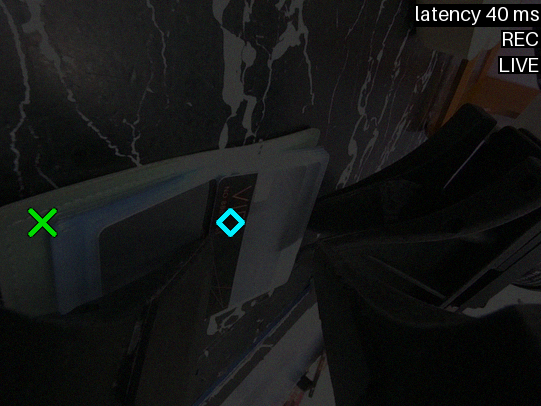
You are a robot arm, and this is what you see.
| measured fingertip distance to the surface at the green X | 8.6 cm |
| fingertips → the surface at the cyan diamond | 1.8 cm |
